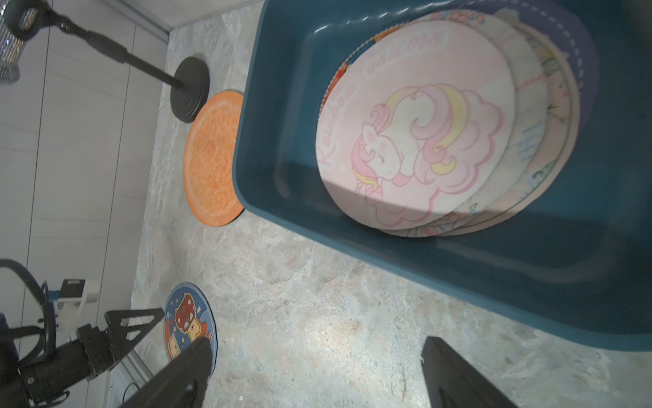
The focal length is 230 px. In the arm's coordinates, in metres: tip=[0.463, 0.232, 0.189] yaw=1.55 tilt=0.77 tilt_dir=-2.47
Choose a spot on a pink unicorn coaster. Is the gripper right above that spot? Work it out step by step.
Pink unicorn coaster: pixel (413, 123)
Going straight down, the gripper lands at: (404, 282)
Error right in the image ≈ 0.020 m
Error up in the image ≈ 0.144 m
Image right, in the arm's axes = (cos(yaw), sin(yaw)) = (cos(1.55), sin(1.55)) = (0.021, 1.000)
Image up, in the arm's axes = (-sin(yaw), cos(yaw)) = (-1.000, 0.021)
Move = error right * image right + error up * image up = 0.020 * (0.021, 1.000) + 0.144 * (-1.000, 0.021) = (-0.144, 0.023) m
Goal = tip + move = (0.463, 0.232) + (-0.144, 0.023) = (0.319, 0.255) m
Distance to move = sqrt((-0.144)^2 + 0.023^2) = 0.146 m
Lined up (within 0.02 m)? 0.146 >= 0.02, so no
